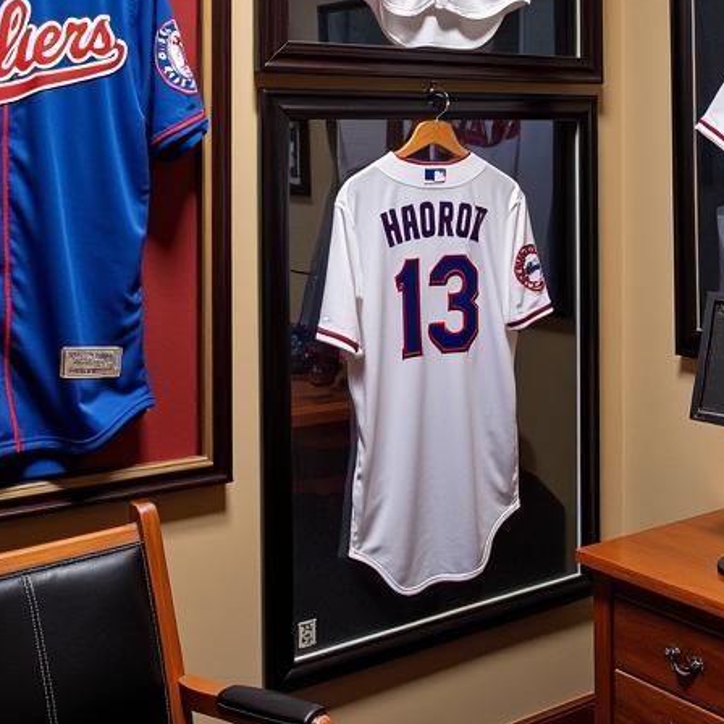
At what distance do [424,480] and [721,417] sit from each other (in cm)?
73

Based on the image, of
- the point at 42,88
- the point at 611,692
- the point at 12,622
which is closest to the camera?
the point at 12,622

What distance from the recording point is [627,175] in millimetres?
3146

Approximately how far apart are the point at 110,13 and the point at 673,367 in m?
1.69

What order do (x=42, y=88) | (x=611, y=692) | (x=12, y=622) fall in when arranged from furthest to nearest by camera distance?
1. (x=611, y=692)
2. (x=42, y=88)
3. (x=12, y=622)

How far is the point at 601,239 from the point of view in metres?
3.14

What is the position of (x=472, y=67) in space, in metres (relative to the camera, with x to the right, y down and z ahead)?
(0.27, -0.72, 2.79)

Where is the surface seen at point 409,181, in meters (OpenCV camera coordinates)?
(0.11, -0.43, 2.75)

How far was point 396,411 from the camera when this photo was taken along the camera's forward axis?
2787 millimetres

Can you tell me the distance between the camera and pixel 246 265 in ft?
8.45

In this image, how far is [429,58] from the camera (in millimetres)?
2702

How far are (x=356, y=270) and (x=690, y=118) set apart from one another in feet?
3.14

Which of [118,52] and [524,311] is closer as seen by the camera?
[118,52]

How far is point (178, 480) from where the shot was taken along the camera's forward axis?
251 cm

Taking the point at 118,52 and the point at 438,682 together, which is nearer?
the point at 118,52

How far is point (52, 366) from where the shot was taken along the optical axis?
229 centimetres

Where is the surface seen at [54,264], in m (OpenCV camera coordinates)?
(-0.58, -0.19, 2.25)

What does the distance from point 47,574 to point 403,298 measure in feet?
3.69

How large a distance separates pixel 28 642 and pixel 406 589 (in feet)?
3.81

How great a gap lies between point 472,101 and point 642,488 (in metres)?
1.16

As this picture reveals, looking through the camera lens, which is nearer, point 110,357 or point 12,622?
point 12,622

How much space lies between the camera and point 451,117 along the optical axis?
281 centimetres

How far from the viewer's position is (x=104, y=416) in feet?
7.67
